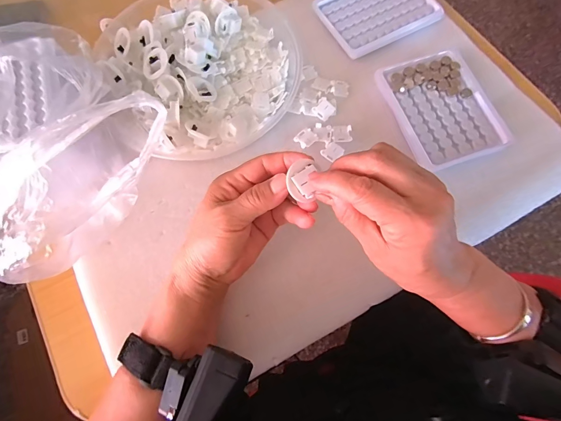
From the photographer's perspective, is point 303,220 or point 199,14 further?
point 199,14

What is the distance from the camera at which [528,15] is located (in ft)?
4.397

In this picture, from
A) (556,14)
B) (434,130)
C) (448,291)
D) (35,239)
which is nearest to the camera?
(35,239)

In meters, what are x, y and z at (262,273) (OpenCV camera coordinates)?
(-0.019, 0.062, 0.318)

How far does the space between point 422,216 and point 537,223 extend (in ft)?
3.791

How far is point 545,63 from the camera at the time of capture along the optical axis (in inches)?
49.33

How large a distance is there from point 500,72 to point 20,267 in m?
0.501

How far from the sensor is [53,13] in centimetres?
41.9

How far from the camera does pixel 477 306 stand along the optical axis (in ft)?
0.792

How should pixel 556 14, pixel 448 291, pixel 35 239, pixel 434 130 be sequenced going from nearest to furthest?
pixel 35 239, pixel 448 291, pixel 434 130, pixel 556 14

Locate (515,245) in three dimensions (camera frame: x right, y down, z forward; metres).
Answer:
(0.742, 0.109, 1.063)

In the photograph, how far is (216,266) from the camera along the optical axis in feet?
0.835

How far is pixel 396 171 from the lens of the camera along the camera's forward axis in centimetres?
20.4

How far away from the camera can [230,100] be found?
1.097 feet

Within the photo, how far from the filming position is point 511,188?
0.345m

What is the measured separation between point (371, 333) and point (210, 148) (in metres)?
0.330

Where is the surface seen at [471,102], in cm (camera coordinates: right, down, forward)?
(20.4, -11.7, 35.3)

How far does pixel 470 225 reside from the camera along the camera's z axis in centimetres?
33.2

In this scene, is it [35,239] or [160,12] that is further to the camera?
[160,12]

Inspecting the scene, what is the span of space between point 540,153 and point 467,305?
0.220 m

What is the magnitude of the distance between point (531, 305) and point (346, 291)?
0.455 feet

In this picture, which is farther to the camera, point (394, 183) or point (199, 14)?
point (199, 14)

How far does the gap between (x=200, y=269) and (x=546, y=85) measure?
151.3 cm
